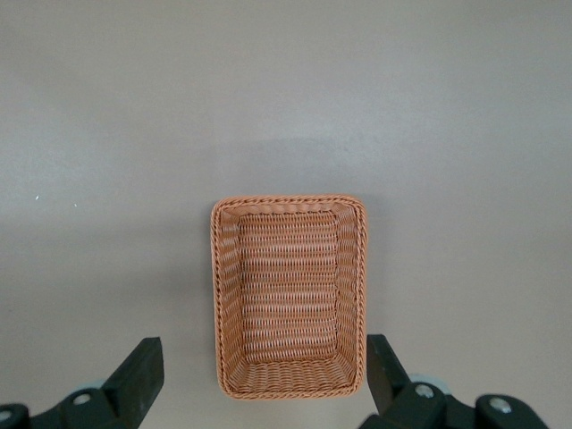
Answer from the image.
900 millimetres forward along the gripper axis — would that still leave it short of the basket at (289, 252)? nope
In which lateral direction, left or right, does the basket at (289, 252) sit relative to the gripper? right
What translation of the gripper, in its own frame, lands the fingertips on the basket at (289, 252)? right 16 millimetres / down 54 millimetres / forward 433 millimetres
